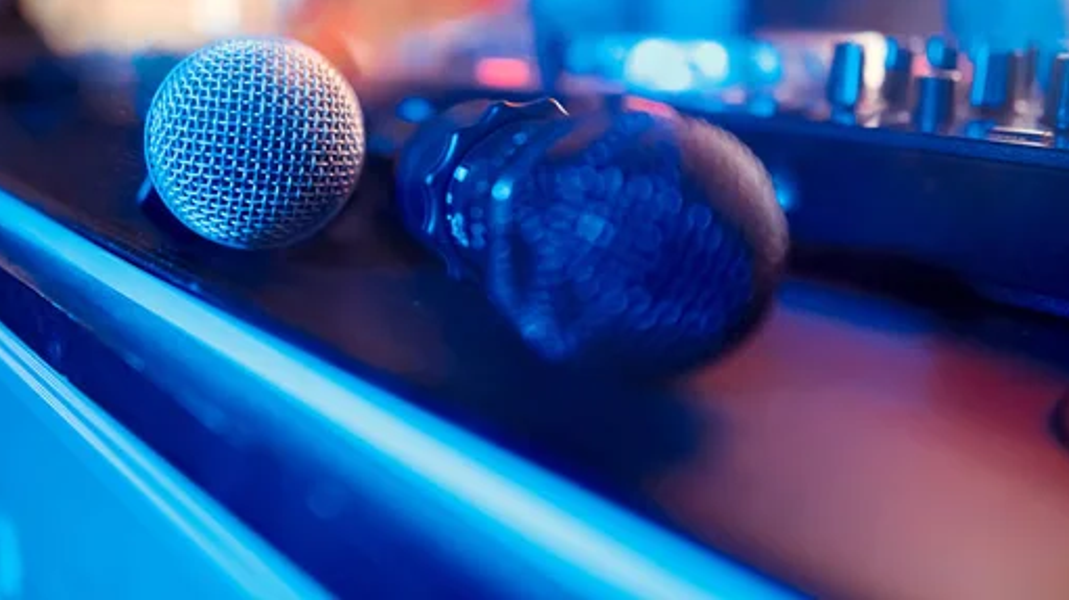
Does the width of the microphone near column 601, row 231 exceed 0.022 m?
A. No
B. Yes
B. Yes
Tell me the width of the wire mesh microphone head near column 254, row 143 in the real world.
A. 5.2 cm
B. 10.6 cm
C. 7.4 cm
A. 5.2 cm
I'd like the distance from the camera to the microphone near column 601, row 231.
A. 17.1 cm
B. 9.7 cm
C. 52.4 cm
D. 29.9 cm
D. 29.9 cm
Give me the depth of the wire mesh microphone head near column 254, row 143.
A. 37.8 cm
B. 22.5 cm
A. 37.8 cm
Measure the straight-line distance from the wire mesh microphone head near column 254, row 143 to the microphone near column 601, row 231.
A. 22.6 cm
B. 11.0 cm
B. 11.0 cm
